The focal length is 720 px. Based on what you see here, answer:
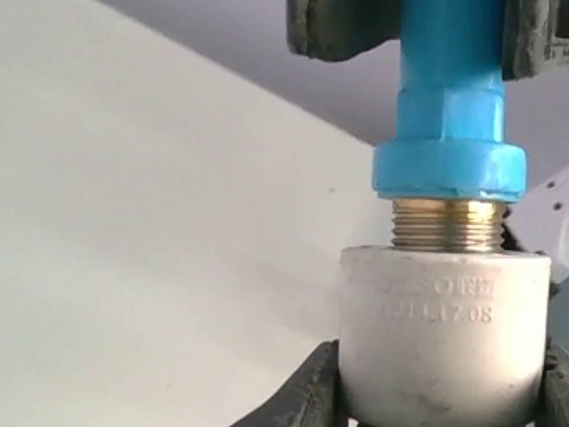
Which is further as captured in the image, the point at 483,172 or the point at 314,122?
the point at 314,122

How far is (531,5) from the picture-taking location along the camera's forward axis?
0.312 feet

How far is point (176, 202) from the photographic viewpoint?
0.628m

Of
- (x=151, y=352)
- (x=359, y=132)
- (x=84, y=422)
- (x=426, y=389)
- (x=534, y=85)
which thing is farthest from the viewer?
(x=359, y=132)

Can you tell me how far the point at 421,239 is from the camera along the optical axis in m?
0.123

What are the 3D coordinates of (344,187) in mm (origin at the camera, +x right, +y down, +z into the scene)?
(62, -25, 725)

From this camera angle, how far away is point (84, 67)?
2.313 ft

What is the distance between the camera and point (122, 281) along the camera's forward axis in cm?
55.3

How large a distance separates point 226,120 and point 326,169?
105mm

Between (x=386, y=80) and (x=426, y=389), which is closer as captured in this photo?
(x=426, y=389)

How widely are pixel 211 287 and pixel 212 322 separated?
0.109ft

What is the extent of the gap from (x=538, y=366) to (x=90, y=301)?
17.62 inches

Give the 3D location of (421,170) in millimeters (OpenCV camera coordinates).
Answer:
(23, -7, 118)

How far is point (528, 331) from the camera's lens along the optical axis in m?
0.117

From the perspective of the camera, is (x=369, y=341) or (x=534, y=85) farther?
(x=534, y=85)

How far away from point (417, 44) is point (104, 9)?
71.5 cm

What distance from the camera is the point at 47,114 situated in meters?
0.648

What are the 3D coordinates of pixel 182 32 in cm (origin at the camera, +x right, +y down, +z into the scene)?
(-10.4, -19.6, 84.9)

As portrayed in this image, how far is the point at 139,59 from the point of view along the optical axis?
2.449 feet

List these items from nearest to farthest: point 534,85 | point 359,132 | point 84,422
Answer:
point 84,422
point 534,85
point 359,132

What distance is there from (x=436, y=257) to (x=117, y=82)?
0.628 metres

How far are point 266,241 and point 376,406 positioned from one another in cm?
51.7

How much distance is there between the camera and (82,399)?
0.478 m
